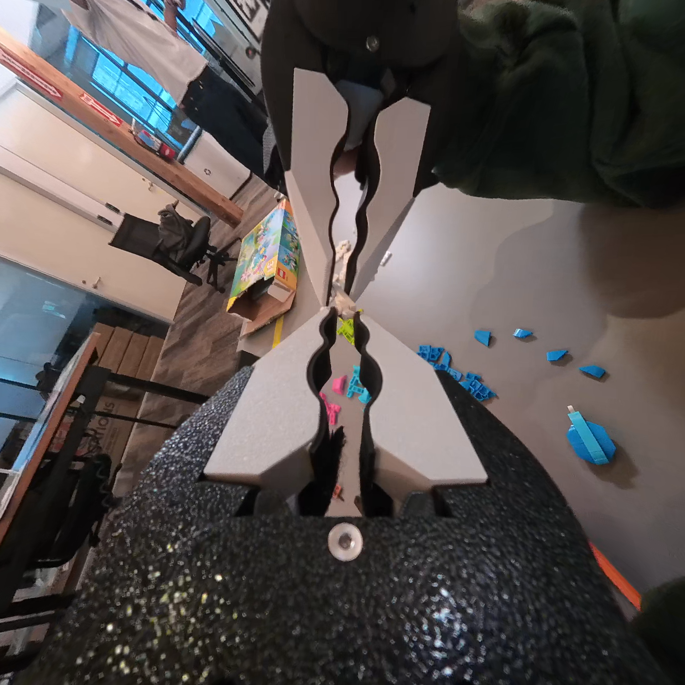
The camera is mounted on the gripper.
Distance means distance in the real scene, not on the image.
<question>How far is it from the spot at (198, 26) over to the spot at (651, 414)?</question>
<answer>146.8in</answer>
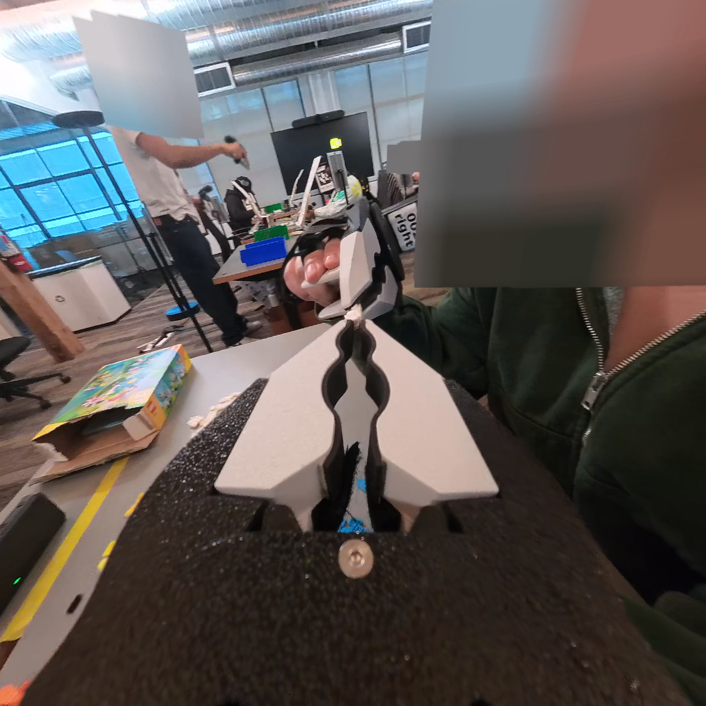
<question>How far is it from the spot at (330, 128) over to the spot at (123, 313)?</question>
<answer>165.8in</answer>
